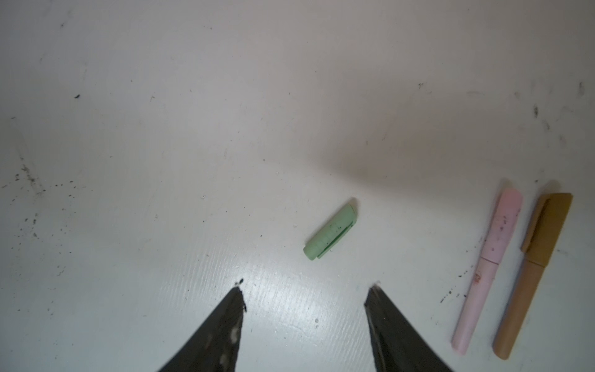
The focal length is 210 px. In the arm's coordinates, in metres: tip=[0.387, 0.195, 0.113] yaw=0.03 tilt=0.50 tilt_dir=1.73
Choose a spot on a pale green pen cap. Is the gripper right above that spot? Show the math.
Pale green pen cap: pixel (331, 233)
Going straight down, the gripper lands at: (310, 242)
Error right in the image ≈ 0.019 m
Error up in the image ≈ 0.009 m
Image right, in the arm's axes = (cos(yaw), sin(yaw)) = (cos(0.03), sin(0.03)) = (1.000, 0.030)
Image up, in the arm's axes = (-sin(yaw), cos(yaw)) = (-0.030, 1.000)
Move = error right × image right + error up × image up = 0.019 × (1.000, 0.030) + 0.009 × (-0.030, 1.000) = (0.019, 0.010) m
Goal = tip + move = (0.387, 0.195) + (0.019, 0.010) = (0.406, 0.205) m
Distance to move = √(0.019² + 0.010²) = 0.021 m
Lined up (within 0.02 m)? 0.021 ≥ 0.02, so no
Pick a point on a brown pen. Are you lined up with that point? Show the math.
Brown pen: pixel (552, 207)
Going straight down, the gripper lands at: (310, 242)
Error right in the image ≈ 0.196 m
Error up in the image ≈ 0.031 m
Image right, in the arm's axes = (cos(yaw), sin(yaw)) = (cos(0.03), sin(0.03)) = (1.000, 0.030)
Image up, in the arm's axes = (-sin(yaw), cos(yaw)) = (-0.030, 1.000)
Move = error right × image right + error up × image up = 0.196 × (1.000, 0.030) + 0.031 × (-0.030, 1.000) = (0.195, 0.037) m
Goal = tip + move = (0.387, 0.195) + (0.195, 0.037) = (0.582, 0.232) m
Distance to move = √(0.195² + 0.037²) = 0.198 m
Lined up (within 0.02 m)? 0.198 ≥ 0.02, so no
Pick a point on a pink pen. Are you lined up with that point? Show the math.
Pink pen: pixel (511, 199)
Going straight down, the gripper lands at: (310, 242)
Error right in the image ≈ 0.164 m
Error up in the image ≈ 0.037 m
Image right, in the arm's axes = (cos(yaw), sin(yaw)) = (cos(0.03), sin(0.03)) = (1.000, 0.030)
Image up, in the arm's axes = (-sin(yaw), cos(yaw)) = (-0.030, 1.000)
Move = error right × image right + error up × image up = 0.164 × (1.000, 0.030) + 0.037 × (-0.030, 1.000) = (0.163, 0.042) m
Goal = tip + move = (0.387, 0.195) + (0.163, 0.042) = (0.550, 0.237) m
Distance to move = √(0.163² + 0.042²) = 0.168 m
Lined up (within 0.02 m)? 0.168 ≥ 0.02, so no
